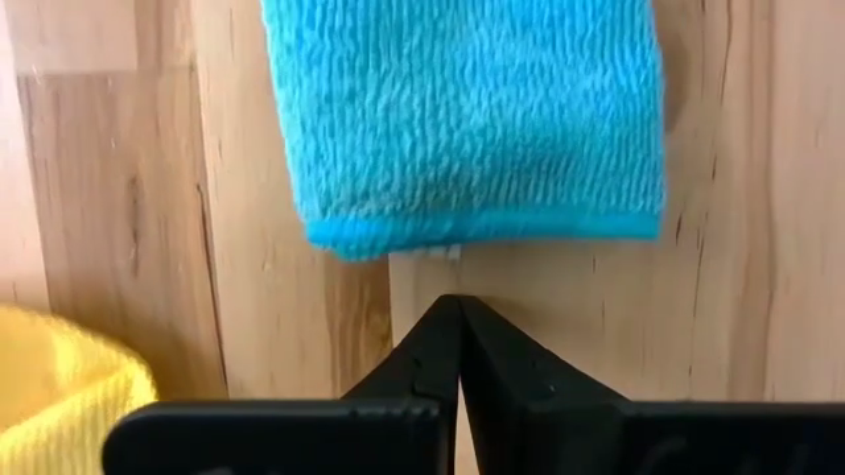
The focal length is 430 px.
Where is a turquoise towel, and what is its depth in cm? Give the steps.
Pixel: (470, 107)
Endpoints: (283, 130), (662, 121)
Size in the image = √((662 − 283)² + (130 − 121)²) = 379 px
Physical size ≈ 7.3 cm
Depth = focal length × physical size / size in the image = 430 × 7.3 / 379 = 8.3 cm
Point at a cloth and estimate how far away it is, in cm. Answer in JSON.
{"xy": [74, 381], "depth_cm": 9.5}
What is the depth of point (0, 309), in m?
0.092
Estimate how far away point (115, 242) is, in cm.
9.6
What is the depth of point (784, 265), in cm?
9.4
